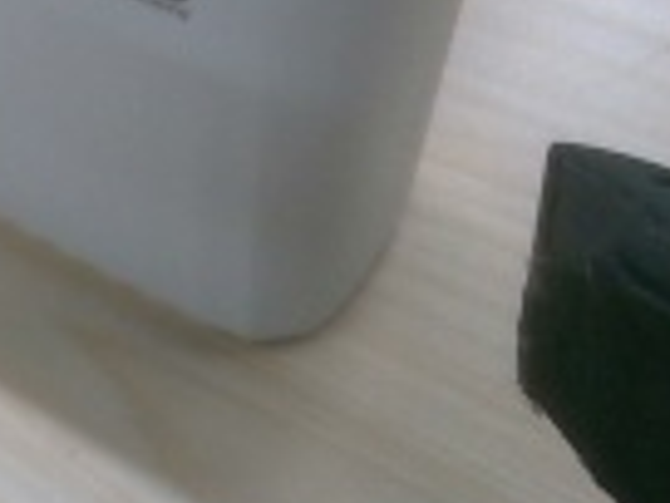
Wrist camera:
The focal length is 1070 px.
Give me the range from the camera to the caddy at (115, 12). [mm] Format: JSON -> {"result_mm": 166}
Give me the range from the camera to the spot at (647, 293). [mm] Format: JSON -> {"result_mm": 89}
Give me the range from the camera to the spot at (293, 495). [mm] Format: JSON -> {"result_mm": 215}
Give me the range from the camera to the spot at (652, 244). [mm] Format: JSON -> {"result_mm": 89}
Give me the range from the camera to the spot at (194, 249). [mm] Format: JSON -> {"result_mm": 208}
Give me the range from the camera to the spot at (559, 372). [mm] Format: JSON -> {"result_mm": 101}
